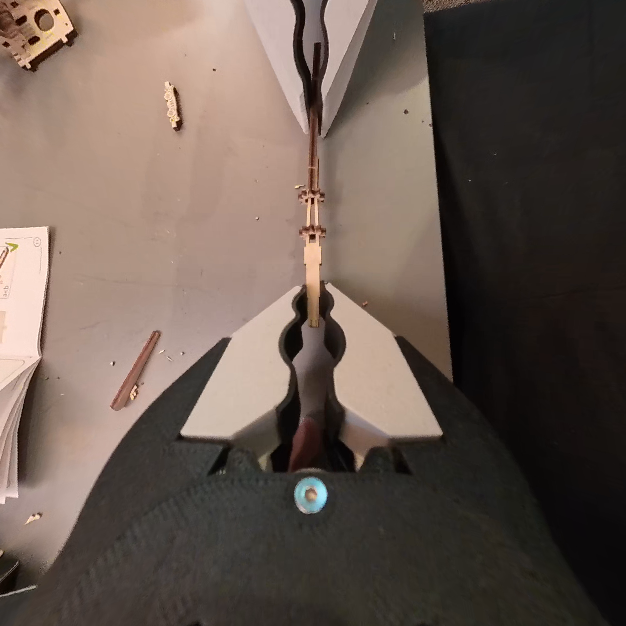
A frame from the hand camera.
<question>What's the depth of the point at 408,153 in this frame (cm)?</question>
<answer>15.3cm from the camera.</answer>
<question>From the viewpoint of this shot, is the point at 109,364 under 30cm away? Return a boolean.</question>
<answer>true</answer>
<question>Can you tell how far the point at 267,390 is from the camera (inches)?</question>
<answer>Roughly 2.9in from the viewpoint.</answer>
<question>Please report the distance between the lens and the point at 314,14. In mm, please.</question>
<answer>It's roughly 165mm from the lens.</answer>
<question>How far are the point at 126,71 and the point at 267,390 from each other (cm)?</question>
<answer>It's about 24.5cm.</answer>
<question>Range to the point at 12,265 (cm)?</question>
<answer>Roughly 18.1cm.</answer>
